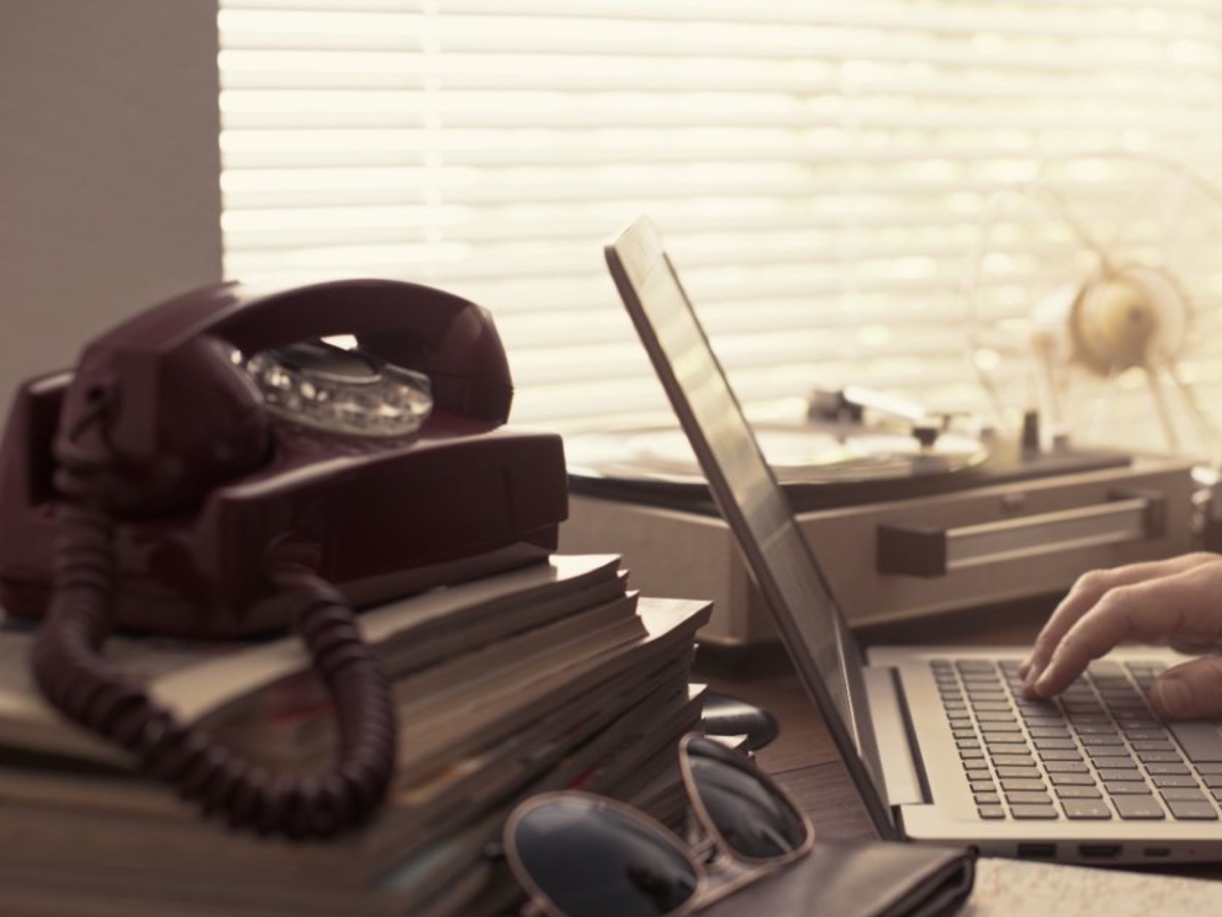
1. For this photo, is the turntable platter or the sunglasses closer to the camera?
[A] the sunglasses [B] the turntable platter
[A] the sunglasses
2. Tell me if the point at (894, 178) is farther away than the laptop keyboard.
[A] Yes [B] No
[A] Yes
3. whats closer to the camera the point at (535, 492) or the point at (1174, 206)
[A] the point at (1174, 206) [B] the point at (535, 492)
[B] the point at (535, 492)
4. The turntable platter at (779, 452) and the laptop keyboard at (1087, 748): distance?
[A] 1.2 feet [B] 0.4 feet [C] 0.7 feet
[A] 1.2 feet
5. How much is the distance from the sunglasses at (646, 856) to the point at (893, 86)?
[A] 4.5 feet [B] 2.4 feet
[A] 4.5 feet
